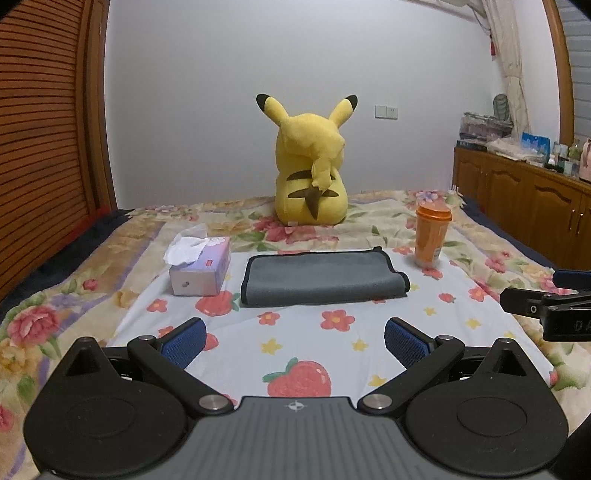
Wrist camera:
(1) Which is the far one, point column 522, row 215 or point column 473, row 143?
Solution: point column 473, row 143
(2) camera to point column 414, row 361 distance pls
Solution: 10.0 cm
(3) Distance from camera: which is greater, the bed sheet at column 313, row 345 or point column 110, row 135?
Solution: point column 110, row 135
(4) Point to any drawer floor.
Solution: I can't see the drawer floor here.
